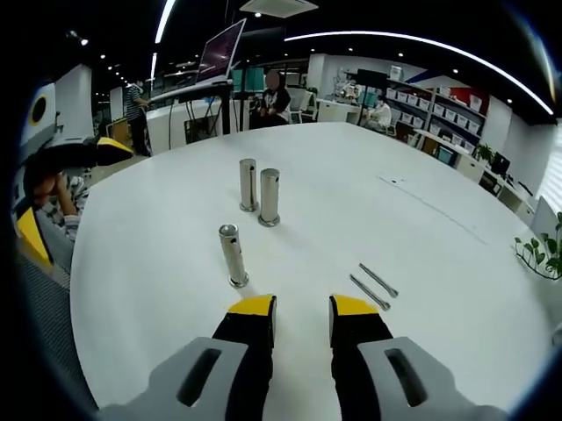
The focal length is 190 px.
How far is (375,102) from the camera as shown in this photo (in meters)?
2.883

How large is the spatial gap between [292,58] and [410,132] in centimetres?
421.4

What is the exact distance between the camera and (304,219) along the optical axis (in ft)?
0.757

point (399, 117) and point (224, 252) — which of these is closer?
point (224, 252)

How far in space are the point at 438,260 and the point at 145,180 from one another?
0.513 meters

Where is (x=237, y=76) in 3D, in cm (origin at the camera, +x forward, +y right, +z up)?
(140.2, -54.0, 135.5)

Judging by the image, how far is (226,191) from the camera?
26.5 centimetres

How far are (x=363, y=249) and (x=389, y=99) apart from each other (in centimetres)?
523.5

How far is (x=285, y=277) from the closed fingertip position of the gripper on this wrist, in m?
0.038

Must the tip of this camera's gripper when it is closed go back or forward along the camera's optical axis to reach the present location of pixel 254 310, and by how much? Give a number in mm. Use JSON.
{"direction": "back", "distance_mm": 39}

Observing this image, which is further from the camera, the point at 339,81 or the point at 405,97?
the point at 339,81

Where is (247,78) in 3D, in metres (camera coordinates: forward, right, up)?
(1.364, -0.423, 1.273)

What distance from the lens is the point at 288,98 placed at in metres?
2.004

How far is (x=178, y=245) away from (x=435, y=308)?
0.942 feet

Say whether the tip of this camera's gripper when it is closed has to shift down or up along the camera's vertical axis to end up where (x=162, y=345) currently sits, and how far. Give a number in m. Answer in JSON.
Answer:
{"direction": "down", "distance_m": 0.041}

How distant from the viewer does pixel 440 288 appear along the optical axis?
0.152 m

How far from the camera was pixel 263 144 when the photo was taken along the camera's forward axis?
45.5cm

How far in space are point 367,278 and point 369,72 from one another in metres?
3.965

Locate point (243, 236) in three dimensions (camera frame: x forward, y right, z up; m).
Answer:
(0.198, -0.053, -0.024)

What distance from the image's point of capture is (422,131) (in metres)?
2.434

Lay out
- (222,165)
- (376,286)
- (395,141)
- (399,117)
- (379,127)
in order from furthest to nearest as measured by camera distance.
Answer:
(399,117) → (379,127) → (395,141) → (222,165) → (376,286)

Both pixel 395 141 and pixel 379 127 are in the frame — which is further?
pixel 379 127

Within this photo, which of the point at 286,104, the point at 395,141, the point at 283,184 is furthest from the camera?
the point at 286,104

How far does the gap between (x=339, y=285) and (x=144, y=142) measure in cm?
370.2

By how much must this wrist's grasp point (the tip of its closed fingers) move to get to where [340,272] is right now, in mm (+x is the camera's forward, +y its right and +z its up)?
(46, 43, 5)

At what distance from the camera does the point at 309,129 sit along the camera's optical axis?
65.1 centimetres

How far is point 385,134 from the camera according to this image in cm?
327.8
